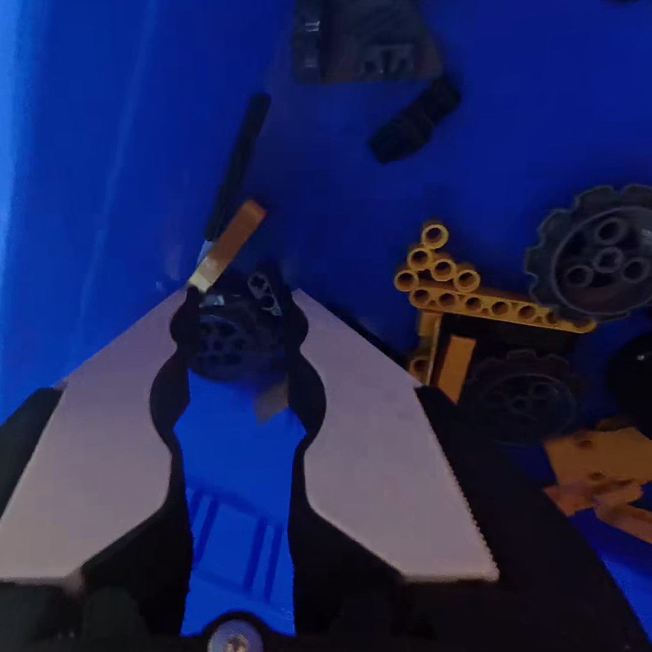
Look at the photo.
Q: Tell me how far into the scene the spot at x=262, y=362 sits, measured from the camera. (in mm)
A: About 173mm.
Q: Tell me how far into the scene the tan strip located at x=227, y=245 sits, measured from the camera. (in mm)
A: About 157mm.
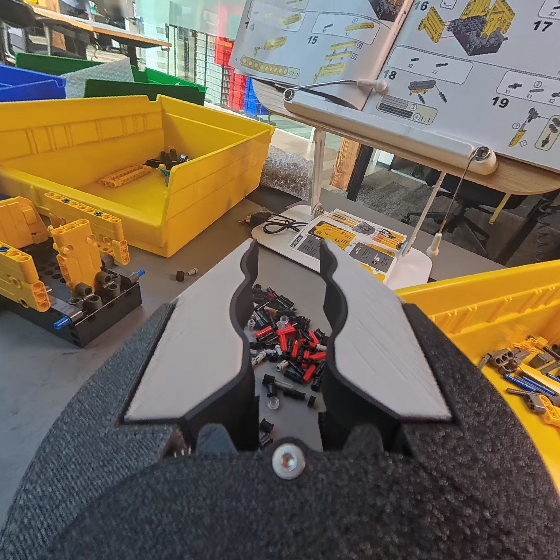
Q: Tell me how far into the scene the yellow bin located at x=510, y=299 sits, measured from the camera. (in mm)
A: About 228mm.
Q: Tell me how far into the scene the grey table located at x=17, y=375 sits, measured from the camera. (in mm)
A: About 198mm.
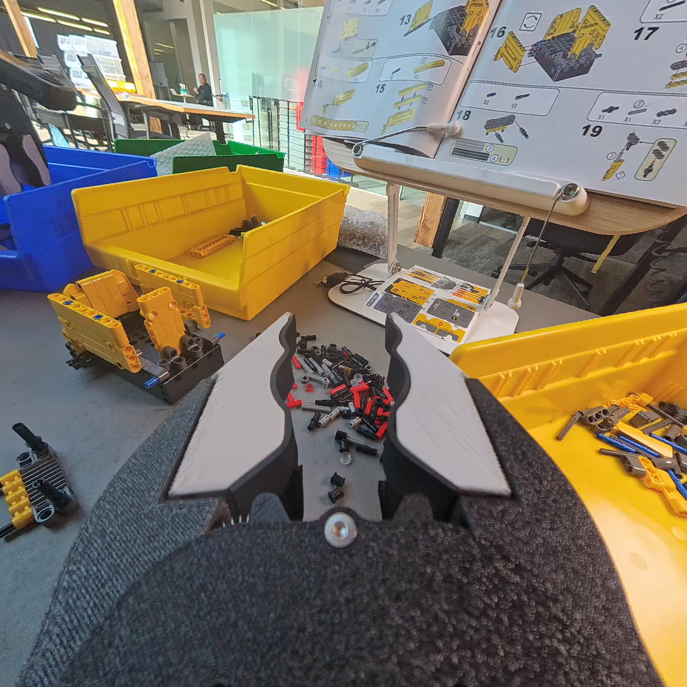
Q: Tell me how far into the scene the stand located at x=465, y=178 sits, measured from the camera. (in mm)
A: About 239mm.
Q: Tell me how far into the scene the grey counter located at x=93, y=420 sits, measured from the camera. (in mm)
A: About 211mm.
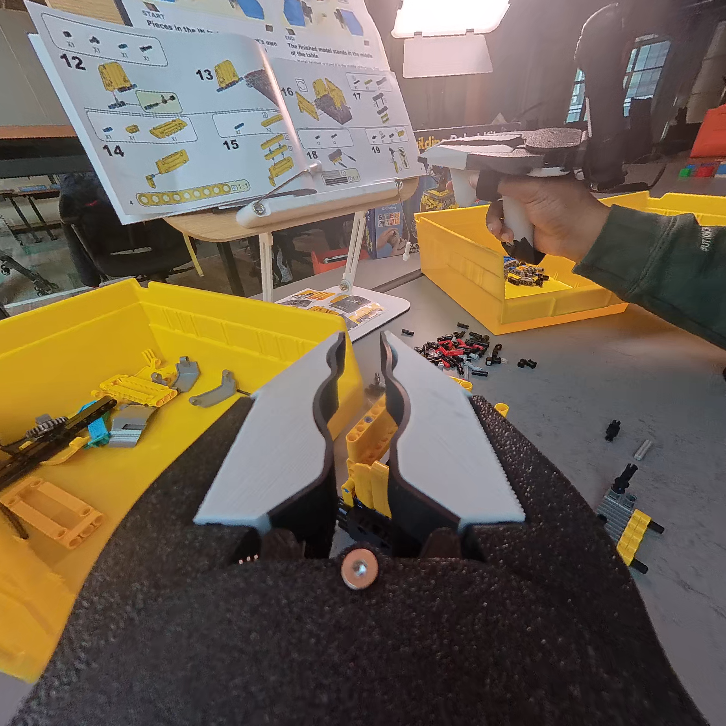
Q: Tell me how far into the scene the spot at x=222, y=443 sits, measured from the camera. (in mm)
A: About 81mm.
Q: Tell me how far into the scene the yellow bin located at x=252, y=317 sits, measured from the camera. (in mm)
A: About 284mm.
